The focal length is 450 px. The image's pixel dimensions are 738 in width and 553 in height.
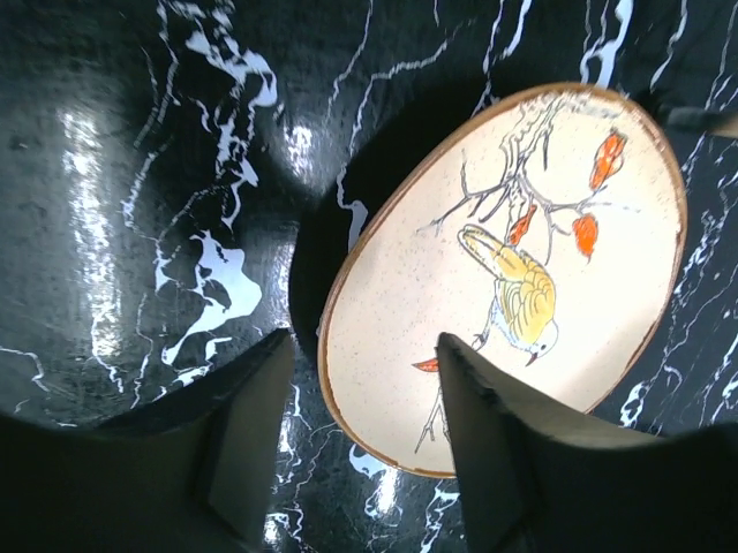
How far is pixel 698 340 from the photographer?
13.22 inches

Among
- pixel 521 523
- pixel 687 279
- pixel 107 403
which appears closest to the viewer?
pixel 521 523

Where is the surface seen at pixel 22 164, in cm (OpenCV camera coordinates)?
(-10.7, -3.6, 13.7)

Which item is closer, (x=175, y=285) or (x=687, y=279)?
(x=175, y=285)

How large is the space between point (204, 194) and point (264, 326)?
0.202ft

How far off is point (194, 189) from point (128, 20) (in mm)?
53

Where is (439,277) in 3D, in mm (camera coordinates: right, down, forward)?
(31, -2, 202)

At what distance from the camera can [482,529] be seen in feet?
0.284

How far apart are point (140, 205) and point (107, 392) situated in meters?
0.079

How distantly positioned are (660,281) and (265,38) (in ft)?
0.760

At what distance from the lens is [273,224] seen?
0.572 ft

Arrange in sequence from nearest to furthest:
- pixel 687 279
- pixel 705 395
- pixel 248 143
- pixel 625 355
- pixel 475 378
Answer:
1. pixel 475 378
2. pixel 248 143
3. pixel 625 355
4. pixel 687 279
5. pixel 705 395

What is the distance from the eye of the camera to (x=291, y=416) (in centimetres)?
21.9

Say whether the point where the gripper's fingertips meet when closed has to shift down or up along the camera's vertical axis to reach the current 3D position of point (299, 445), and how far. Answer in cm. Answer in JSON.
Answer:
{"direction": "down", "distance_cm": 6.5}

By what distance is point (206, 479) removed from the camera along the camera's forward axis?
0.213 ft

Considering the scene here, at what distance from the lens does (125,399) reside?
182 mm

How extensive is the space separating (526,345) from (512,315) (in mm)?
26

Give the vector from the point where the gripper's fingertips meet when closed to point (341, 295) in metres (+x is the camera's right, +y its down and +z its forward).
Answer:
(-0.009, -0.014, 0.021)

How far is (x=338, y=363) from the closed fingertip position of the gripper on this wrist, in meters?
0.040

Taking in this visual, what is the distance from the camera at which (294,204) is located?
17.4cm

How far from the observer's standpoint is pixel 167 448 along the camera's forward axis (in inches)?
2.12

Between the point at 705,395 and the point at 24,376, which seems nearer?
the point at 24,376

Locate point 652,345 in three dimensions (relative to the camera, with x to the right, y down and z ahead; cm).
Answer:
(19.8, 4.5, 31.4)

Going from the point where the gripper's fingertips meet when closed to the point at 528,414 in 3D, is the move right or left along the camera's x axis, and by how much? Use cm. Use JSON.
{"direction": "right", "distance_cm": 3.0}

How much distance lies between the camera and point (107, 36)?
13.1 cm

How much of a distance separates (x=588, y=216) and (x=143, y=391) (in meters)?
0.219

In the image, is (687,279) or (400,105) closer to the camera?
(400,105)
